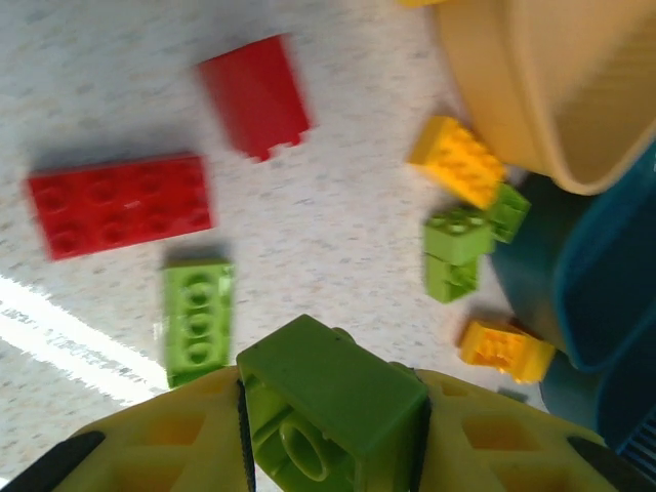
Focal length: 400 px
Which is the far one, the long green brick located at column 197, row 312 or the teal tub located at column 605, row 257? Looks like the teal tub.
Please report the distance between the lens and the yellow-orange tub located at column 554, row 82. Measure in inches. That's 11.0 inches.
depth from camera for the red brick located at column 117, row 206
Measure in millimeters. It's roughly 152 millimeters from the lens.
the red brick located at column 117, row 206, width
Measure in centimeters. Best guess: 3.3 centimeters.
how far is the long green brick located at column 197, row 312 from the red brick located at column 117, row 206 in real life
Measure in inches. Estimated: 2.5 inches.
